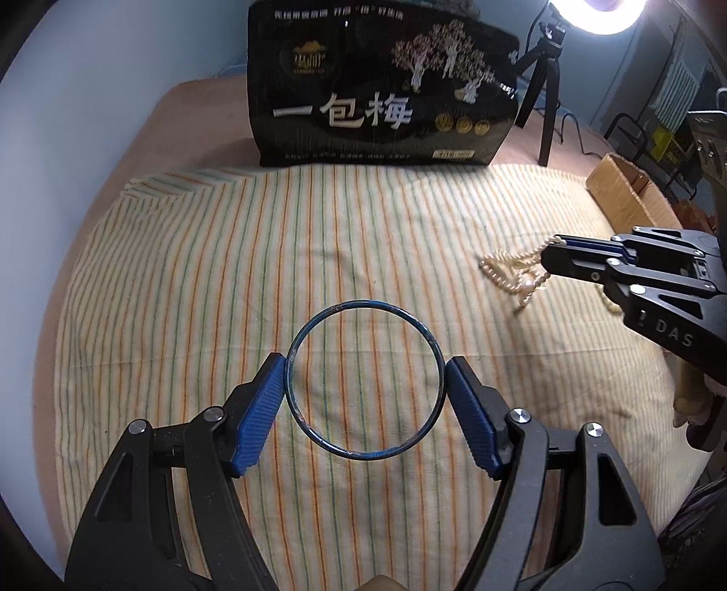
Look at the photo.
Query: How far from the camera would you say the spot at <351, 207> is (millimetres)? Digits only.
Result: 201
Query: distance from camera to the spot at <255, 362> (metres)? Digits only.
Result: 0.141
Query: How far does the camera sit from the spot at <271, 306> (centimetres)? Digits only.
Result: 15.6
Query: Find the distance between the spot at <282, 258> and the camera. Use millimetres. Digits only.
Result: 172
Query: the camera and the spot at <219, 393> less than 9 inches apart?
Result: Yes
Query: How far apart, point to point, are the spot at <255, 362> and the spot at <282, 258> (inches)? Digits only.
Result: 2.7
